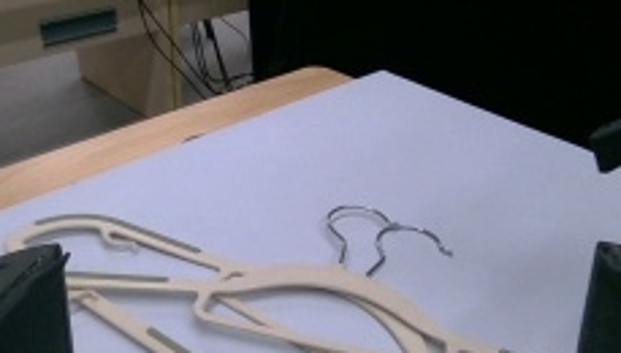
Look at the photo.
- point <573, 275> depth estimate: 0.413 metres
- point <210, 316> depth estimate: 0.343 metres
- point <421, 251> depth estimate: 0.422 metres
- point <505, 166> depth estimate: 0.536 metres
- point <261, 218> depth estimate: 0.440 metres
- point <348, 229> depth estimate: 0.438 metres
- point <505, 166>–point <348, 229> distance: 0.180 metres
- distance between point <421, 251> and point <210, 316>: 0.162 metres
